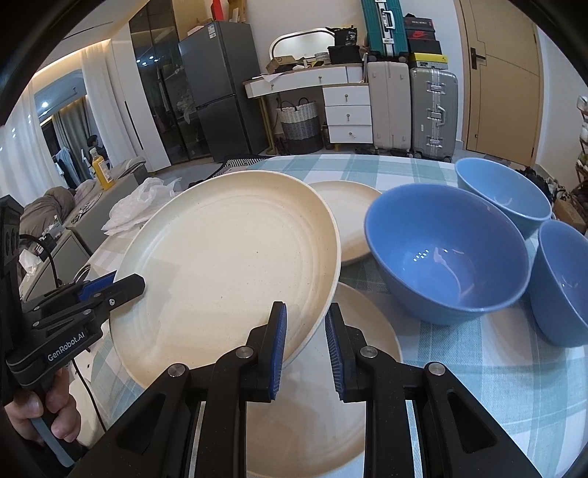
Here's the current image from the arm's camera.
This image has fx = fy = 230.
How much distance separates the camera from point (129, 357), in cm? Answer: 10.0
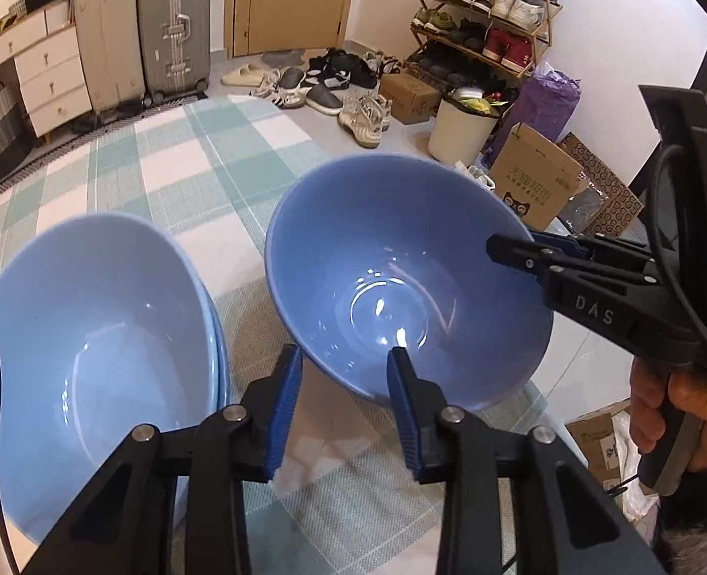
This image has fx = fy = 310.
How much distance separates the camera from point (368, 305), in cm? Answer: 22.6
